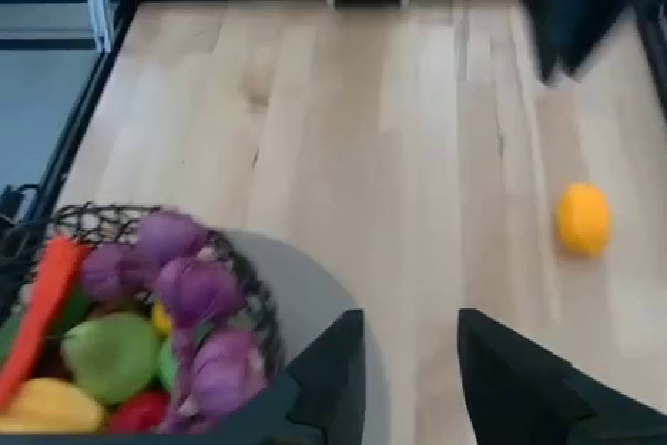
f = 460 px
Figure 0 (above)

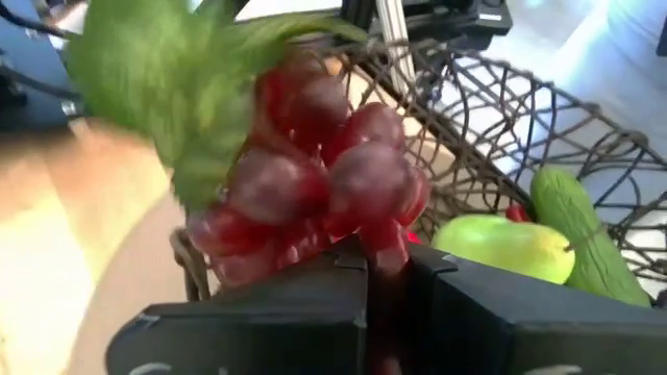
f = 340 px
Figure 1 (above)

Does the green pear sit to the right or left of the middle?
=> Right
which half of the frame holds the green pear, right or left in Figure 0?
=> Left
